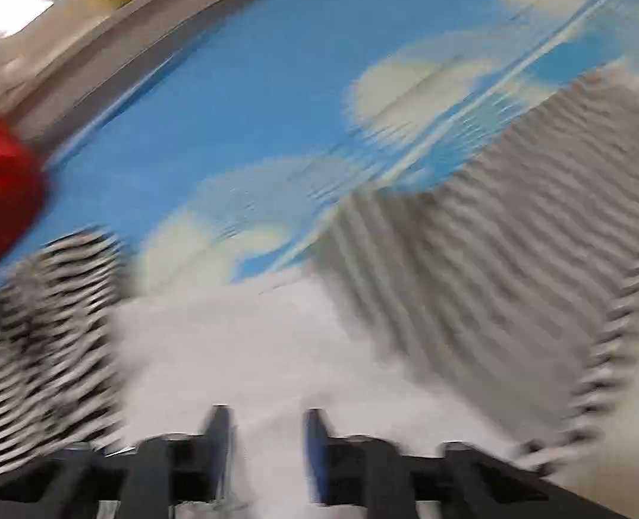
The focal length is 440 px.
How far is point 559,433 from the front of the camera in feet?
0.603

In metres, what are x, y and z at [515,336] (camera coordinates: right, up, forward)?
(0.109, -0.040, 0.227)

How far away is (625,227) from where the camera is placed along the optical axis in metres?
0.239

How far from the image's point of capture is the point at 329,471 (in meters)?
0.088

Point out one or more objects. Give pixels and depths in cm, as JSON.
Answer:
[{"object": "striped garment", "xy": [510, 247], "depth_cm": 26.1}]

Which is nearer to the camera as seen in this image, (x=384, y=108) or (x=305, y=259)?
(x=305, y=259)

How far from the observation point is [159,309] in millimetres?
330

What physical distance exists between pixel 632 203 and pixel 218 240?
1.080 feet

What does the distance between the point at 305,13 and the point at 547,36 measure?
43.1 cm

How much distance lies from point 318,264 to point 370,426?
11.6cm

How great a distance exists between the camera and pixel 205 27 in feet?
2.913

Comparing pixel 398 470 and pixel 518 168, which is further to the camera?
pixel 518 168

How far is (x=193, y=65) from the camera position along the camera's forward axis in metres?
0.732

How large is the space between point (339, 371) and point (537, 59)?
37.3 cm

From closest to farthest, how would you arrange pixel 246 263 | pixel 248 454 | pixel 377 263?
pixel 248 454
pixel 377 263
pixel 246 263

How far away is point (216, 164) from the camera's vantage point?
0.463 meters

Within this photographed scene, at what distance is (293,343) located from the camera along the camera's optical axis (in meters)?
0.277

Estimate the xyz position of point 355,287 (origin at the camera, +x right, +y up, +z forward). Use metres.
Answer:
(0.022, -0.017, 0.272)
